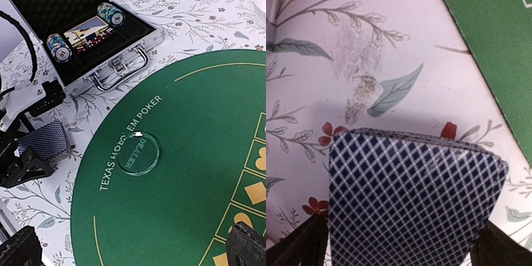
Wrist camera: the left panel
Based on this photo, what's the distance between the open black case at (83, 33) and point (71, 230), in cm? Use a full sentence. A straight line from the open black case at (83, 33) to point (71, 230) would be 38.4 centimeters long.
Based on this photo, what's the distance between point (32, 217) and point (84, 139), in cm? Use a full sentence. A straight line from point (32, 217) to point (84, 139) would be 14.8 centimeters long.
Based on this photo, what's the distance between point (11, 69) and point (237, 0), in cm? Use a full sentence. A straight line from point (11, 69) to point (237, 0) would be 58.9 centimeters long.
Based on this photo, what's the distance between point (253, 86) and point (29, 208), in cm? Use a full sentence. A straight line from point (253, 86) to point (29, 208) would be 39.1 centimeters long.
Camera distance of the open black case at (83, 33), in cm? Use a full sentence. The depth of the open black case at (83, 33) is 44.4 centimeters.
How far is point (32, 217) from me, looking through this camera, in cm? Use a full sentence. The image puts point (32, 217) at a depth of 30.3 centimeters.
